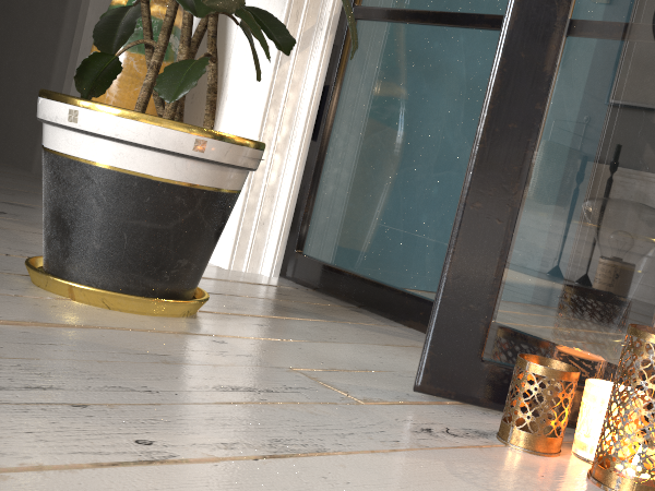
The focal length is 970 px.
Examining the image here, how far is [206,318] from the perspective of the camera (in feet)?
5.20

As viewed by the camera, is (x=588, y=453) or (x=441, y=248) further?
(x=441, y=248)

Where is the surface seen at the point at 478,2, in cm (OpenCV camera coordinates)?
(31, -49, 194)

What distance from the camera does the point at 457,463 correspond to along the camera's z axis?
3.47 ft

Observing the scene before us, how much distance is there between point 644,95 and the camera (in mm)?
1281

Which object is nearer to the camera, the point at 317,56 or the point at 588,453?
the point at 588,453

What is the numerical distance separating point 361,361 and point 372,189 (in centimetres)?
66

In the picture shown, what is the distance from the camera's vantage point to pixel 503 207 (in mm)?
1294

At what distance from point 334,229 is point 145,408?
121 centimetres

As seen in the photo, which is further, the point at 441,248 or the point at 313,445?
the point at 441,248

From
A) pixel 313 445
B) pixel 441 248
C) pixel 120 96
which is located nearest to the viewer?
pixel 313 445

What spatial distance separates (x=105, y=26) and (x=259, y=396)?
2.76 feet

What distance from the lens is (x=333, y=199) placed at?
7.21ft

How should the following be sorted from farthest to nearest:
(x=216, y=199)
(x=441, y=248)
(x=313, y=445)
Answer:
(x=441, y=248)
(x=216, y=199)
(x=313, y=445)

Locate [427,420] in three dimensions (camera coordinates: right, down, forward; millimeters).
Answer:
(127, 223, 1222)

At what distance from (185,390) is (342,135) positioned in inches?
46.4

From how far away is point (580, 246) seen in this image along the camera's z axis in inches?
51.2

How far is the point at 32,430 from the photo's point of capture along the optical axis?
0.87 m

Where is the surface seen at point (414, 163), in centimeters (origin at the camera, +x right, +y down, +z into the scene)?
(18, -17, 202)

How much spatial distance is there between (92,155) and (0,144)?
2552 millimetres

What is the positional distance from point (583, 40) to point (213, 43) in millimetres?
599

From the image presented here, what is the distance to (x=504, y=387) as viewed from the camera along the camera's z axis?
1312mm

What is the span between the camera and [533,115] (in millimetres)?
1283
